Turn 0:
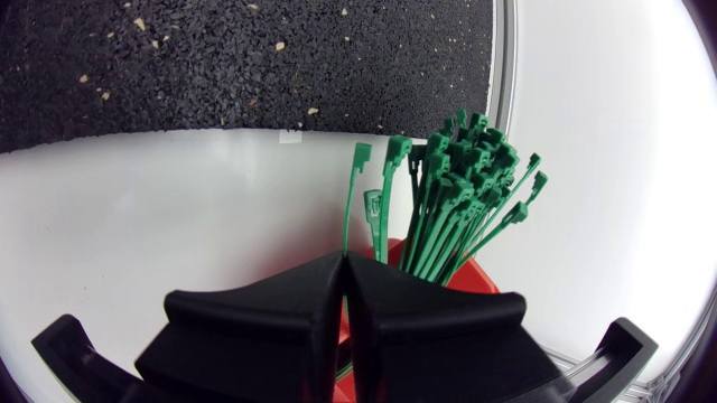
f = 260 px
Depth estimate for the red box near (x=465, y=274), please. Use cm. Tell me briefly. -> 17.0 centimetres.
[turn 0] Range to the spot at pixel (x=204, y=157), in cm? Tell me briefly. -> About 10.3 centimetres.
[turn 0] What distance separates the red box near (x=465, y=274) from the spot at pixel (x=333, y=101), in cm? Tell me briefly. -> Somewhere around 15.3 centimetres.
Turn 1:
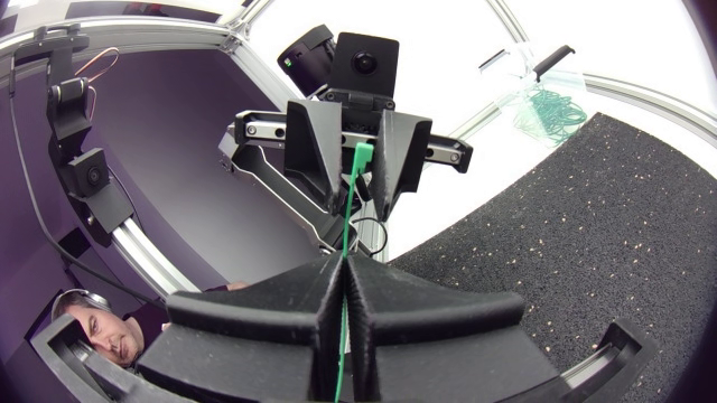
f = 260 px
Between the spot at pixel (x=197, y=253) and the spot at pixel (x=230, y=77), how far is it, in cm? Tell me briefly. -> Somewhere around 216.6 centimetres.
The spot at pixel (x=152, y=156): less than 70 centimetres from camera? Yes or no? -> no
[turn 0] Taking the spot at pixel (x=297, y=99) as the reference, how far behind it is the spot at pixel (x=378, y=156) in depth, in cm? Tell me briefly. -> My estimate is 6.7 centimetres.
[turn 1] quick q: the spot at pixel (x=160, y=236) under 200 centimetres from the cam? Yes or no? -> yes
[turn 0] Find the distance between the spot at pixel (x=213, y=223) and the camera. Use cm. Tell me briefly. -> Somewhere near 11.6 centimetres.
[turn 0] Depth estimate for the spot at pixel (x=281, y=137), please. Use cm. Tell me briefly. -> The spot at pixel (x=281, y=137) sits about 13.1 centimetres away.
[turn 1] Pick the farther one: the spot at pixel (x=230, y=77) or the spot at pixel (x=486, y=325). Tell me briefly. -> It would be the spot at pixel (x=230, y=77).
